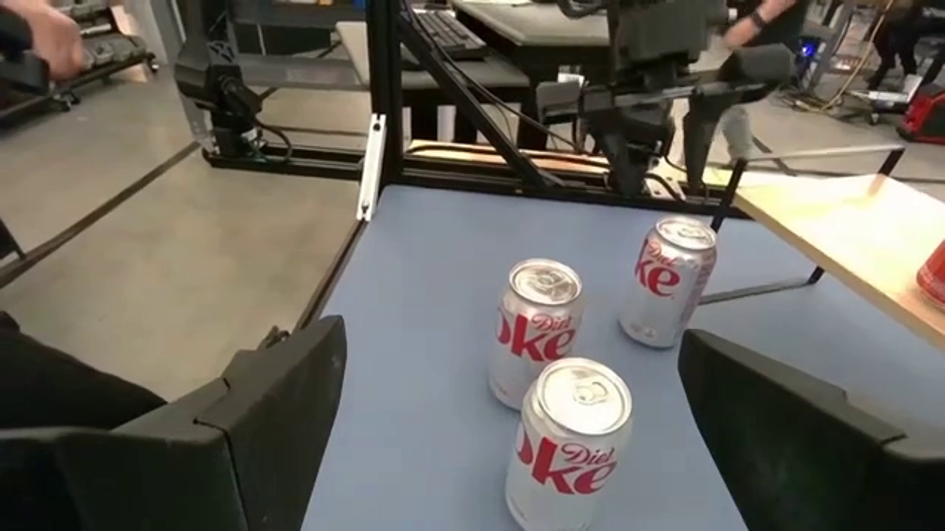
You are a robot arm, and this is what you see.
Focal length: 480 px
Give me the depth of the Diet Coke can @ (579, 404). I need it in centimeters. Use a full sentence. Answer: The z-distance from the camera to the Diet Coke can @ (579, 404) is 27.1 cm.
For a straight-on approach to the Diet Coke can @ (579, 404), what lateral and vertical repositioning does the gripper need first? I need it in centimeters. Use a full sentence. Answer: Depth aside, aligning with the Diet Coke can @ (579, 404) needs a move of 4.7 cm to the right and 11.2 cm down.
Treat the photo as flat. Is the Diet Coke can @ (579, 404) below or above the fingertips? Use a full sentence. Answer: In the photo, the Diet Coke can @ (579, 404) is below the fingertips.
